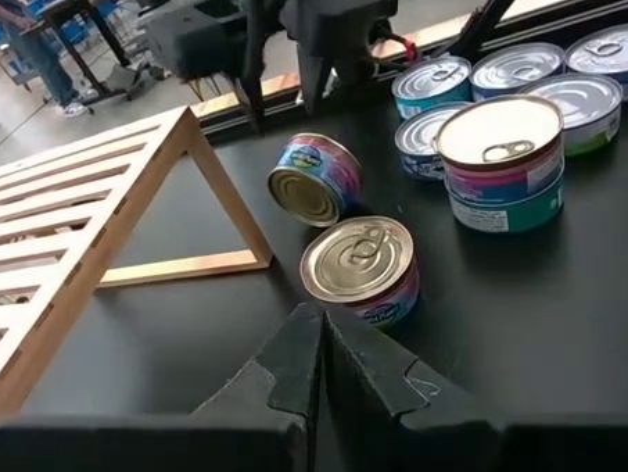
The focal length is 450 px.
| camera range to pixel (344, 279) | 32.9 cm. |
| pixel (625, 329)/pixel (370, 111) closer to camera | Pixel (625, 329). |
| pixel (241, 335) distance to camera | 38.4 cm. |
| depth offset pixel (222, 265) relative to pixel (320, 336) | 36.3 cm. |
| pixel (424, 342) z distance from camera | 31.8 cm. |
